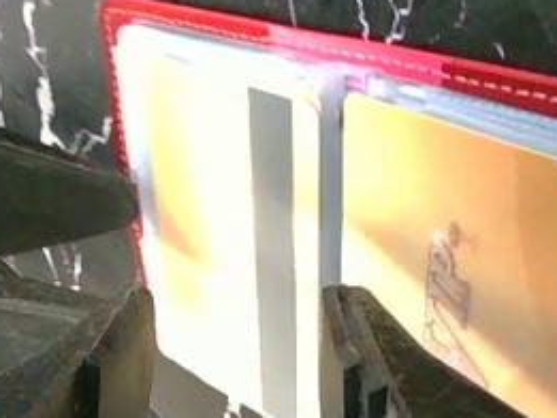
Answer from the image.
1. Estimate the camera's range to the surface at [126, 387].
Its depth is about 11.6 cm.
2. Tell me which of the surface at [146, 84] and the surface at [109, 124] sits nearer to the lens.
The surface at [146, 84].
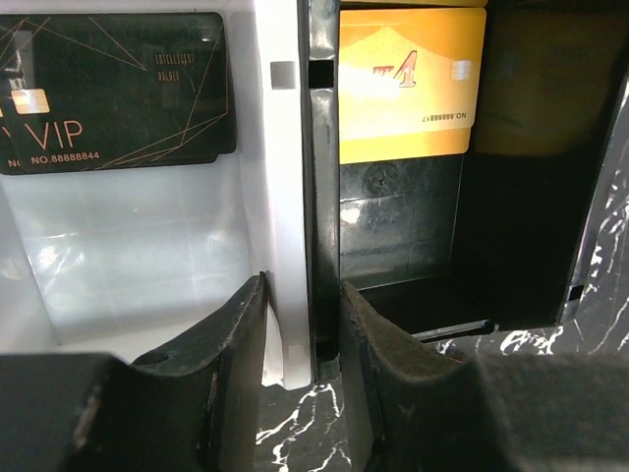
3. Estimate the camera's range to the surface at [404, 267].
Its depth is about 22.5 cm.
4. Tell me which of the surface at [330, 425] and the surface at [473, 265] sits nearer to the lens.
The surface at [473, 265].
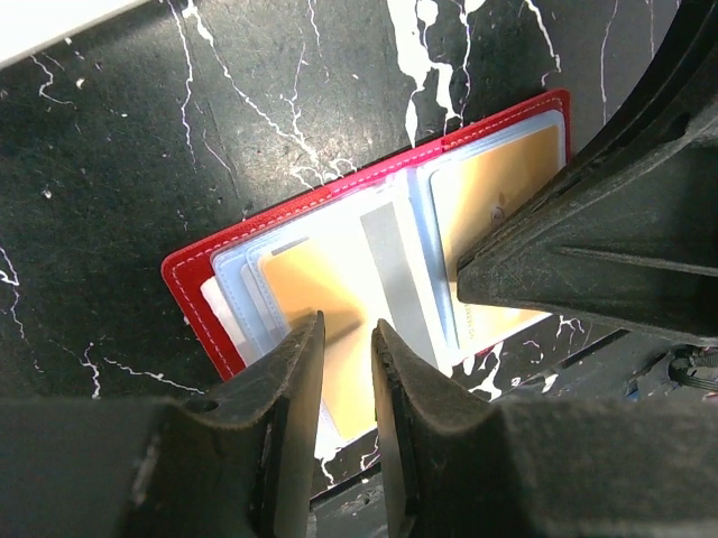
5. Estimate the camera's range to the surface at [481, 364].
Its depth is about 21.7 cm.
6. Tell me which of the surface at [442, 280] and the surface at [17, 258] sits nearer to the lens.
The surface at [17, 258].
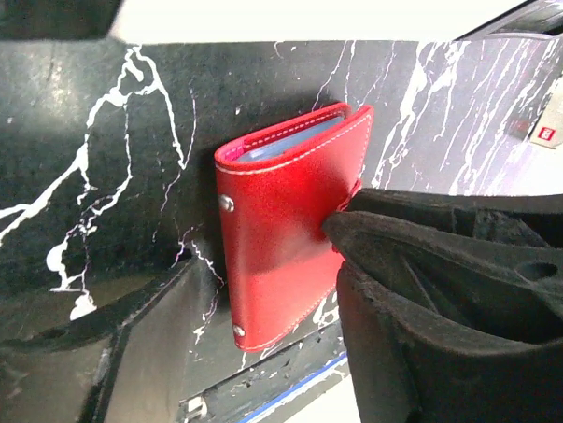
7. Estimate the camera's range to the surface at [483, 258].
Its depth is about 11.2 cm.
8. Tell me which of the surface at [269, 132] and the surface at [27, 115] sits nearer to the lens.
The surface at [27, 115].
